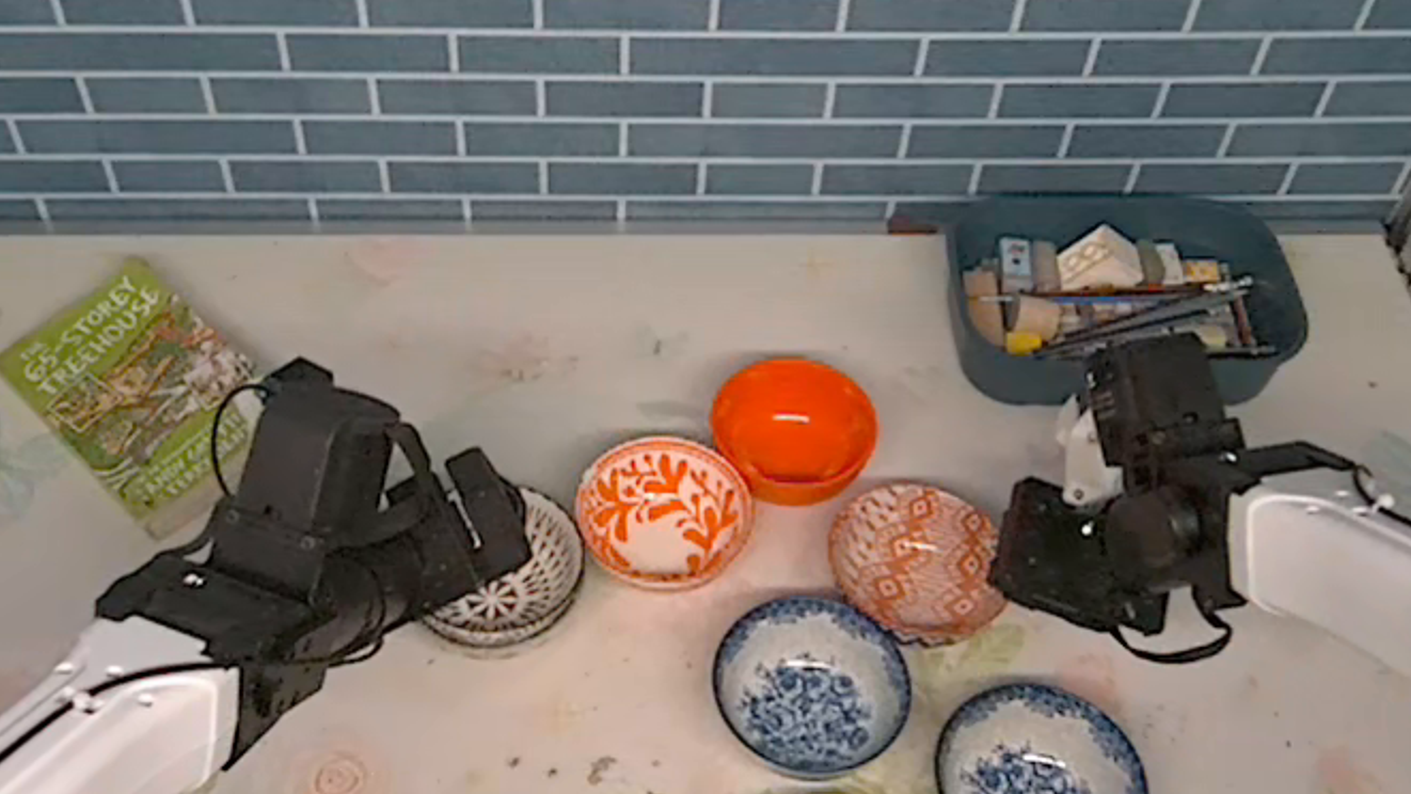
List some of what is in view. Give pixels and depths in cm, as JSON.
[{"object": "plain orange bowl", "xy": [790, 430], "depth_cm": 108.0}]
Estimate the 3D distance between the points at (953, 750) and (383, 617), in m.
0.358
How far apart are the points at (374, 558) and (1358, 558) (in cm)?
42.8
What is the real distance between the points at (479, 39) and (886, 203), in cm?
35.6
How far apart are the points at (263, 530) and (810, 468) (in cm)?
47.7
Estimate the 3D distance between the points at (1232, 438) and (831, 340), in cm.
40.9
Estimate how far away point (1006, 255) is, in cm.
117.3
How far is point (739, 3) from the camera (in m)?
1.104
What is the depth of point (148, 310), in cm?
113.5
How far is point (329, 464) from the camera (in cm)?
67.2
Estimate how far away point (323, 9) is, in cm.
110.8
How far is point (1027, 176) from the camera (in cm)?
122.9
